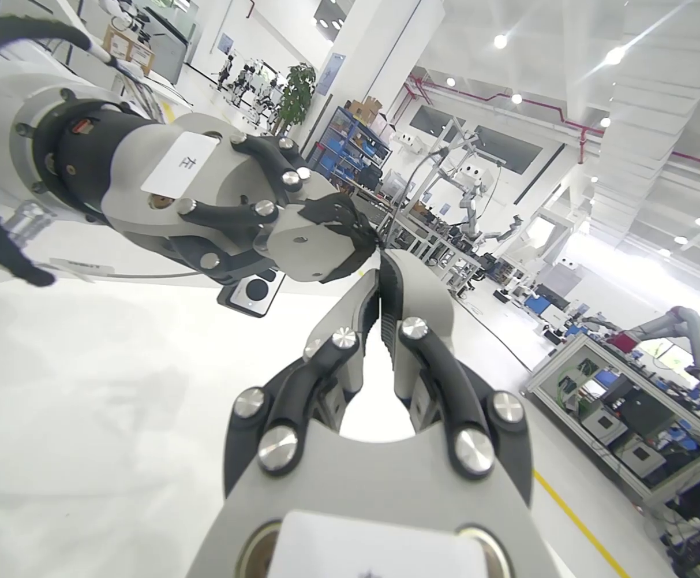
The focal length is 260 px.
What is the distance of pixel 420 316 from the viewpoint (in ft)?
0.30

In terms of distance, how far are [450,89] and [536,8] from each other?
2.79m

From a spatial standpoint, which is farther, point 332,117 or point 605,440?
point 332,117

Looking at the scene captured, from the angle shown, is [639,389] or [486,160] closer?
[639,389]

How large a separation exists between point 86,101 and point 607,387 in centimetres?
390.1

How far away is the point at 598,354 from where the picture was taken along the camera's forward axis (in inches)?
94.44

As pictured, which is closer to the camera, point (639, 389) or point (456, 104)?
point (639, 389)

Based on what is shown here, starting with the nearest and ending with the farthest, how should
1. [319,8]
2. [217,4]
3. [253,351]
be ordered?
[253,351], [217,4], [319,8]

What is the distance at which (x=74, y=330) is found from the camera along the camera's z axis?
32.2 centimetres

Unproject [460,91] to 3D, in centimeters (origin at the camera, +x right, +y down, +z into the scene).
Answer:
(273.5, -487.1, 563.2)

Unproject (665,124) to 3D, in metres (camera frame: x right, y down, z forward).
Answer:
(4.062, -2.116, 2.684)

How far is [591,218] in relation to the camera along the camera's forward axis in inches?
197.12

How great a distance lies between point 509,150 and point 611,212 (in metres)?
2.47

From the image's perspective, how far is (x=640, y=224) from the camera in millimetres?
4410

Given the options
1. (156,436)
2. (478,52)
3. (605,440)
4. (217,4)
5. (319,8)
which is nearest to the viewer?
(156,436)

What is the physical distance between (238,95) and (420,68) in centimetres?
443.9

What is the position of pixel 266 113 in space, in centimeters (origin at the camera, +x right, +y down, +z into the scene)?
(-176.8, -379.6, 543.3)

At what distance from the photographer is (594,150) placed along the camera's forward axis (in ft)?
13.38

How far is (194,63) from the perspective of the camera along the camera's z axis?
5.22 metres

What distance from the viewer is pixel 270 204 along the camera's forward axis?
4.53 inches

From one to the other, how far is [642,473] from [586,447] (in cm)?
41.9

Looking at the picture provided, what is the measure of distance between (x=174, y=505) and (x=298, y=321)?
1.055ft

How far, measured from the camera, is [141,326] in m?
0.37
